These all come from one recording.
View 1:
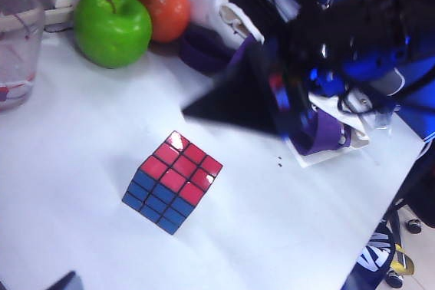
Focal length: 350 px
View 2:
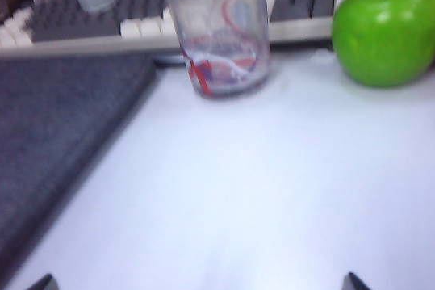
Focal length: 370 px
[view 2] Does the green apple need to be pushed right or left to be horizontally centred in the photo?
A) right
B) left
B) left

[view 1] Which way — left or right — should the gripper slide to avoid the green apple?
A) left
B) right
B) right

